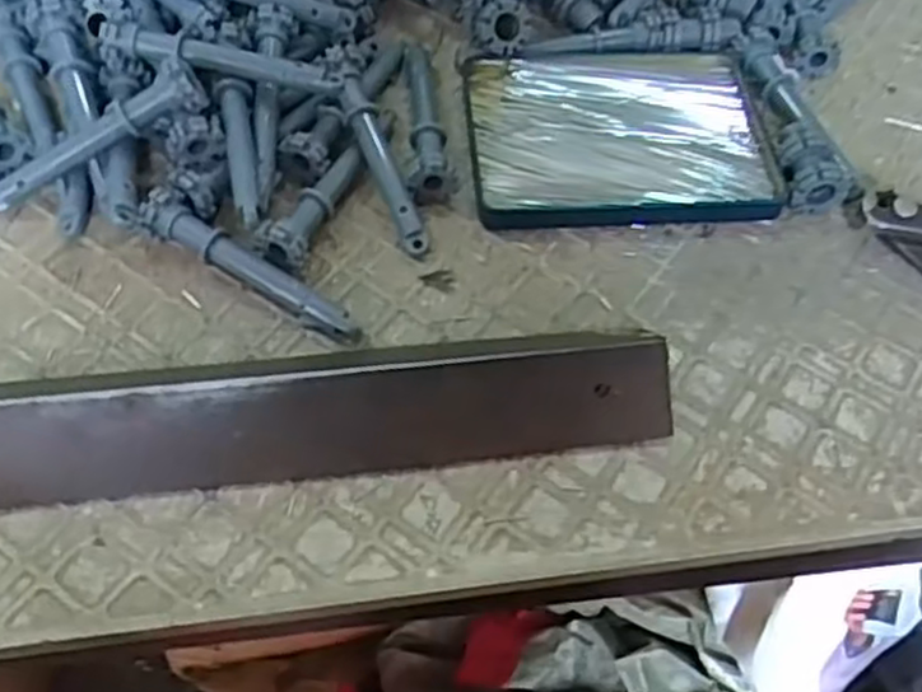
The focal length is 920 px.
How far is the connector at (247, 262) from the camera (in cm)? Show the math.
Endpoints: (147, 202), (346, 338)
True size ≈ 9.0 cm
Size in pixels = √((346 − 147)² + (338 − 202)²) = 241 px
Depth = focal length × true size ÷ size in pixels = 920 × 9.0 ÷ 241 = 34.4 cm
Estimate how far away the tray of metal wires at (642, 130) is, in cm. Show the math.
Endpoints: (469, 146), (764, 136)
True size ≈ 12.9 cm
Size in pixels = √((764 − 469)² + (146 − 136)²) = 295 px
Depth = focal length × true size ÷ size in pixels = 920 × 12.9 ÷ 295 = 40.2 cm
